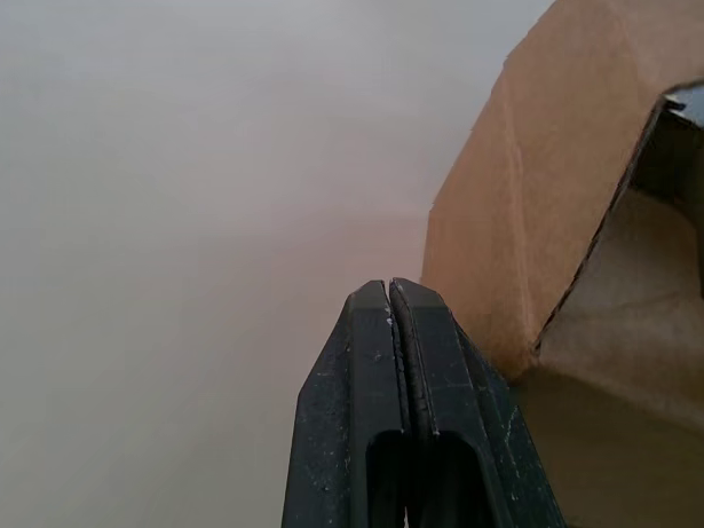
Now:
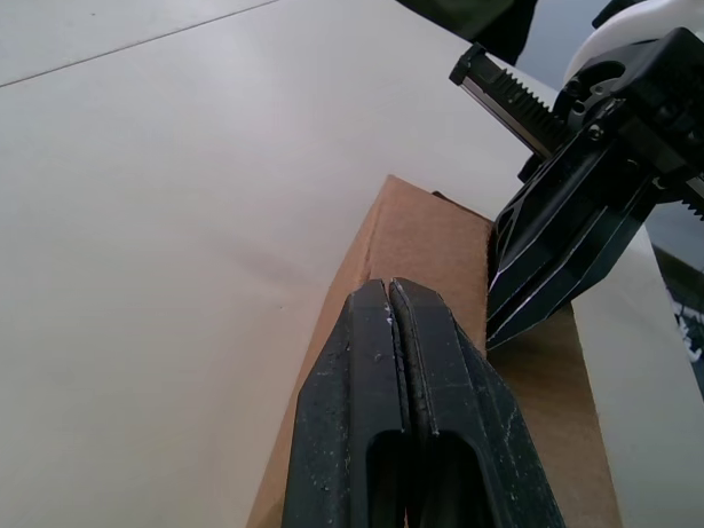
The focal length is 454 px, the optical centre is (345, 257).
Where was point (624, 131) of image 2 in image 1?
out of view
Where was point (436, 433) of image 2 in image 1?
on the gripper
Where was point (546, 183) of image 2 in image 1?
out of view
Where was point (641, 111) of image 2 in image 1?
out of view
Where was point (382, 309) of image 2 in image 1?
on the gripper
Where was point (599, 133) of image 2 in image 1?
out of view
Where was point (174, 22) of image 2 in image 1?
out of view
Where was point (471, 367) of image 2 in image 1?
on the gripper
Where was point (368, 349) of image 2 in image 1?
on the gripper
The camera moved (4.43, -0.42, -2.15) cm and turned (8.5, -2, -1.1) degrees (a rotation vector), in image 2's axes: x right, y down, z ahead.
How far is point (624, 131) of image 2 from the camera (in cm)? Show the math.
In image 1: out of view, so can't triangulate
Depth ≈ 12.0 cm
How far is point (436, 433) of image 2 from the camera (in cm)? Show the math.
In image 1: it moves with the camera, so can't triangulate
Depth ≈ 5.6 cm
